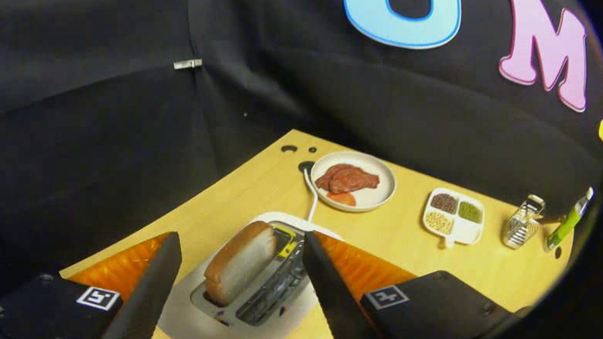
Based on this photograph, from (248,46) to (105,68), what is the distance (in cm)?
46.2

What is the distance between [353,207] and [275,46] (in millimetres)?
559

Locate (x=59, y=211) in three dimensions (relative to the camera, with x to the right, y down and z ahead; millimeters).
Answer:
(-740, 197, 524)

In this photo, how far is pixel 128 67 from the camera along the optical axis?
0.571 meters

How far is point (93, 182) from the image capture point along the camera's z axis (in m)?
0.605

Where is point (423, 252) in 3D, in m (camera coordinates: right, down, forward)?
(0.238, 0.186, 0.422)

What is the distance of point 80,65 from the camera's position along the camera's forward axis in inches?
17.26

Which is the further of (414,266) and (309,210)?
(309,210)

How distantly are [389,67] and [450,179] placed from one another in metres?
0.383

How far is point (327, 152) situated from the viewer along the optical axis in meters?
0.679

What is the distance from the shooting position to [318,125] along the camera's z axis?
0.772 meters

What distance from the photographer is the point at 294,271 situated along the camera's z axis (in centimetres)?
22.9

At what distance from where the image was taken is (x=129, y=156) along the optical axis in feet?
2.264

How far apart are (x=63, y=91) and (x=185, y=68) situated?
43.4cm

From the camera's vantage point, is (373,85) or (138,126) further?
(138,126)

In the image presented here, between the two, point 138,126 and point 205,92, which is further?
point 205,92

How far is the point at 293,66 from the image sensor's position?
684 mm
